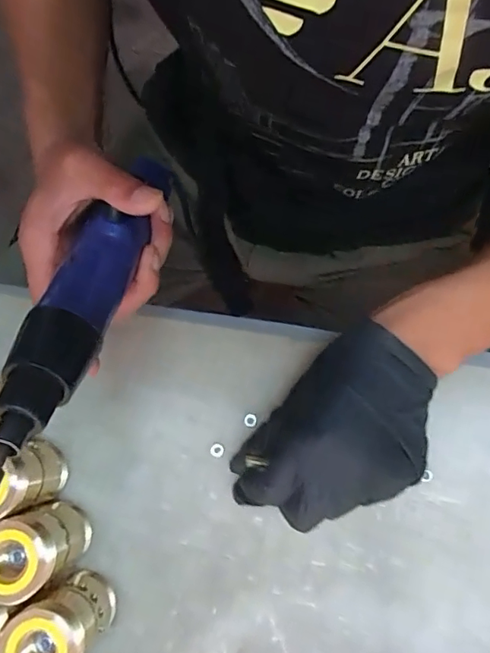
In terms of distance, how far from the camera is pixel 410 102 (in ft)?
0.998

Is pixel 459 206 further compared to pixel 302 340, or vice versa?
pixel 459 206

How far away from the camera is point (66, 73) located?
0.352 metres

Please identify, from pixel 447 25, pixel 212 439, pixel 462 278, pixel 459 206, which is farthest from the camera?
pixel 459 206

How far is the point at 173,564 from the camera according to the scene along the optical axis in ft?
1.047

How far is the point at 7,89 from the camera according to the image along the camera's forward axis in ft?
4.871

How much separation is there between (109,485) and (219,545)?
3.22 inches

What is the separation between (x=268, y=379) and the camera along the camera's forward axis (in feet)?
1.126

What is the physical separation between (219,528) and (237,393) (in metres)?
0.088

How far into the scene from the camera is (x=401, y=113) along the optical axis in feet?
1.036

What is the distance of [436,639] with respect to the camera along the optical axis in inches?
12.11

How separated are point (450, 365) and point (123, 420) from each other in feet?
0.698

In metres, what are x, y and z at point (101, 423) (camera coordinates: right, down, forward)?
(-0.098, 0.066, 0.337)

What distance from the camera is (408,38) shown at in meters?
0.255

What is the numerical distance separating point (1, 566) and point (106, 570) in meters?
0.082

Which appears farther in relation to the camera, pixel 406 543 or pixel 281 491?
pixel 406 543

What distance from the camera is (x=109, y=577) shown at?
0.320 meters

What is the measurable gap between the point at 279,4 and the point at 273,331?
199mm

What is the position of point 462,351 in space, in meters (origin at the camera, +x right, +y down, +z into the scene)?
(0.129, 0.015, 0.299)

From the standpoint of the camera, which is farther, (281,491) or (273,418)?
(273,418)

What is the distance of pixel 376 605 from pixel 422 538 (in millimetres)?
50

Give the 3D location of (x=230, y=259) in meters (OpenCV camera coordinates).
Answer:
(-0.019, -0.085, 0.627)

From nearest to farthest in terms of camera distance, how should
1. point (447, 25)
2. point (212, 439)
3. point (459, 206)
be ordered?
point (447, 25)
point (212, 439)
point (459, 206)
